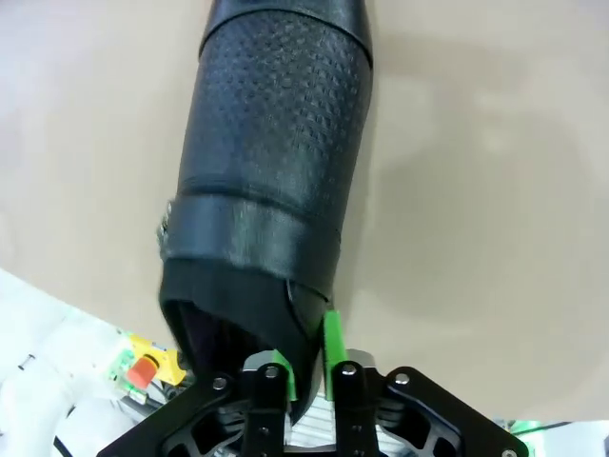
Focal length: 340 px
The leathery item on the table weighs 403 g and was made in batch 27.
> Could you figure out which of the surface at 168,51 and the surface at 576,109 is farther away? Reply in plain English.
Checking the surface at 168,51 against the surface at 576,109, the farther from the camera turns out to be the surface at 168,51.
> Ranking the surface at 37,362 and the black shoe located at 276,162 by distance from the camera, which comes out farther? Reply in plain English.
Comparing the black shoe located at 276,162 and the surface at 37,362, the more distant object is the surface at 37,362.
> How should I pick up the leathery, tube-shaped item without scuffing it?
Grip its open rim gently
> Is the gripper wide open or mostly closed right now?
The gripper is mostly closed, with only a narrow gap between its fingers.
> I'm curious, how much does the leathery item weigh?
403 g
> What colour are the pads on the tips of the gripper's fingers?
Bright green
